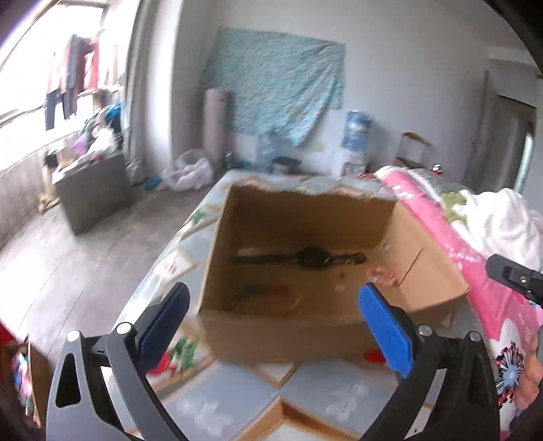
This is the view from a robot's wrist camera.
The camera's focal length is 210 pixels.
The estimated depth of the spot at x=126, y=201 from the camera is 1.24 m.
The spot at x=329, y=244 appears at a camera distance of 0.38 m.
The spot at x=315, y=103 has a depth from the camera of 1.70 m.
